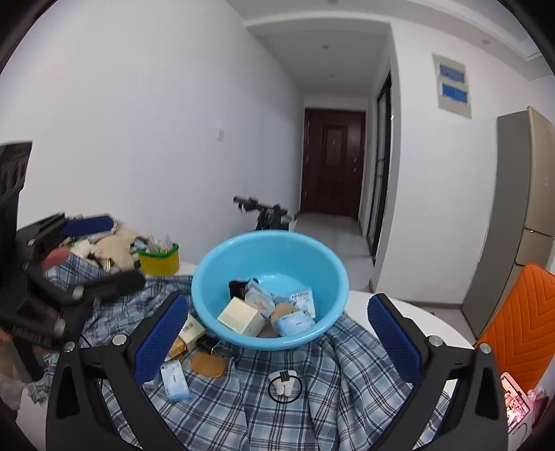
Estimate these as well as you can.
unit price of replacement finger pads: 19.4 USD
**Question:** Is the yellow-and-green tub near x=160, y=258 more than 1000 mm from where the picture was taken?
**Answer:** No.

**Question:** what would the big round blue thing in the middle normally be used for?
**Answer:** It's a basin, normally used for holding water or for washing and carrying things.

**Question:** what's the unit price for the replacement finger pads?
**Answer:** The replacement finger pads are 19.4 USD each.

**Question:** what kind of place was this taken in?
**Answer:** It's an indoor room with pale walls and a dark brown door at the back.

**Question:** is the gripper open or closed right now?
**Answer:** The gripper is open, with its two fingers spread well apart.

